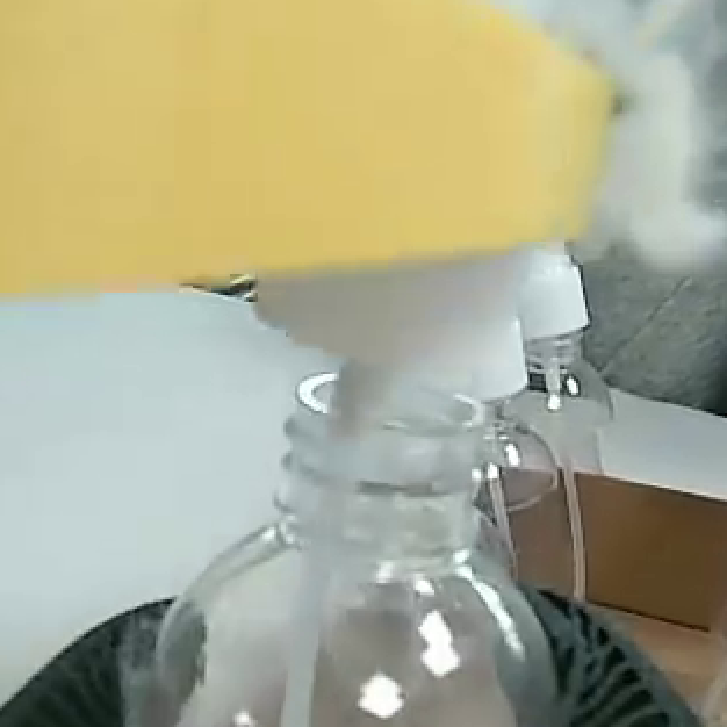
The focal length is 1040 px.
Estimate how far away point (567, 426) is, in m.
0.354
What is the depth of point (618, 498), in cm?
39.3
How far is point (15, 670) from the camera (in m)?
0.379
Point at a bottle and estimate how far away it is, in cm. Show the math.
Position in the image: (368, 581)
Edges: (126, 691), (554, 681)
Size in pixels = √((554 − 126)² + (691 − 681)²) = 428 px
Physical size ≈ 4.5 cm
Distance = focal length × physical size ÷ size in pixels = 1040 × 4.5 ÷ 428 = 10.9 cm
